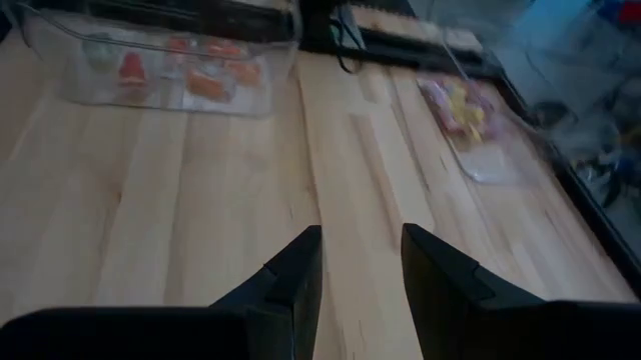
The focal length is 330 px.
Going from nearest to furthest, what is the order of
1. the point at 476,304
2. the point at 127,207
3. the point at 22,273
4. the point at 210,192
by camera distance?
the point at 476,304 → the point at 22,273 → the point at 127,207 → the point at 210,192

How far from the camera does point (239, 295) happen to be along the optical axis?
6.3 centimetres

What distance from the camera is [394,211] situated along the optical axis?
0.364 meters

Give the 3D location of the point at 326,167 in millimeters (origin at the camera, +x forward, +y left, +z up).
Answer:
(375, -3, 16)

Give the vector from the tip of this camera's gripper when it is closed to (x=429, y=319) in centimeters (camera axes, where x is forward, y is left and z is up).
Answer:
(-3.0, -1.5, -1.5)

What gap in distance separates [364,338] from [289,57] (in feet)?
1.269

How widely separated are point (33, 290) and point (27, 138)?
149 mm

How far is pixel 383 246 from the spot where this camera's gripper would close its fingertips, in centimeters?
23.5

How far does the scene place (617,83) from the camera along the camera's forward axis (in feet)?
9.783

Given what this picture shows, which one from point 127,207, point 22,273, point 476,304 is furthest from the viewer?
point 127,207

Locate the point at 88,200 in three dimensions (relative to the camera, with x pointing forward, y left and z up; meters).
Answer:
(0.277, 0.202, -0.016)

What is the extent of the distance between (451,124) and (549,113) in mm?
212

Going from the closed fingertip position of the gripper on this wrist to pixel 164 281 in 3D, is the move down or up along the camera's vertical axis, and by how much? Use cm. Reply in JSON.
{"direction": "down", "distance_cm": 6.1}

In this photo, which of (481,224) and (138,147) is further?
(481,224)

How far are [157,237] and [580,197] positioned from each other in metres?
0.542

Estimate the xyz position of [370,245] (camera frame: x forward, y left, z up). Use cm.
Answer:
(33.0, -4.7, -6.5)

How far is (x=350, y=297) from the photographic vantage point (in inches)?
11.46

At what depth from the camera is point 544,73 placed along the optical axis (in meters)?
2.768

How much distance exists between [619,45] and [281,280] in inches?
180.83

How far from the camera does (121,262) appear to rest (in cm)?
25.6

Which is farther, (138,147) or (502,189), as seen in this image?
(502,189)

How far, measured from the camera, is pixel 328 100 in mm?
447

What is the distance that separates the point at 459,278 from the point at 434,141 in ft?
1.373

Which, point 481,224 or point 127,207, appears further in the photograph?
point 481,224

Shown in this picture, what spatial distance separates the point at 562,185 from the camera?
48.3 cm

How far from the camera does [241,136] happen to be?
0.367 m

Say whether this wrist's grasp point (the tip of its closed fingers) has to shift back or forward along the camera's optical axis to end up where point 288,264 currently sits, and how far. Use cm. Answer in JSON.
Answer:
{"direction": "back", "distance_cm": 3.3}
